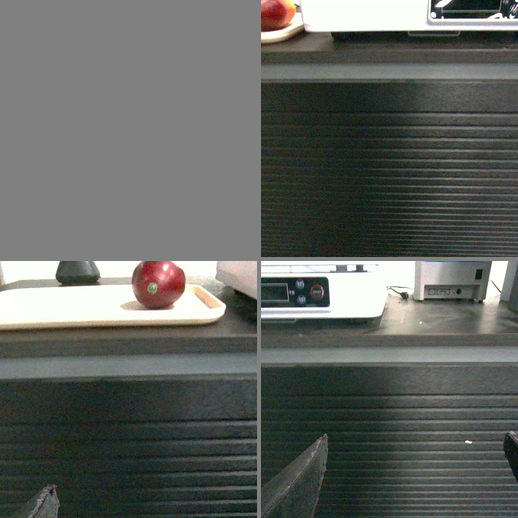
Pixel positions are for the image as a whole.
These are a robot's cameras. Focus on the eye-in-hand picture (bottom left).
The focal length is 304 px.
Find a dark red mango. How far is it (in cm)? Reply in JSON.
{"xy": [158, 283], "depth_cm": 33.7}
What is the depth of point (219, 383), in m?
0.285
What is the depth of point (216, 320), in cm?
31.8
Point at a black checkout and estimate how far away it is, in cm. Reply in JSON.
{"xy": [144, 347], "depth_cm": 28.1}
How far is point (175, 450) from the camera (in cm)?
32.4
